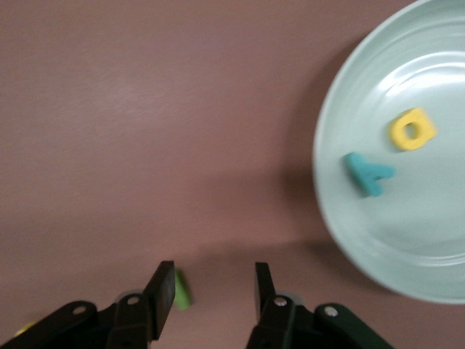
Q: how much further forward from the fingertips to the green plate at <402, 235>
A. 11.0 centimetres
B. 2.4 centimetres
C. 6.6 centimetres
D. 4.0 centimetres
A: D
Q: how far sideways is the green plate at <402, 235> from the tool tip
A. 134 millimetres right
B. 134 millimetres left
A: A
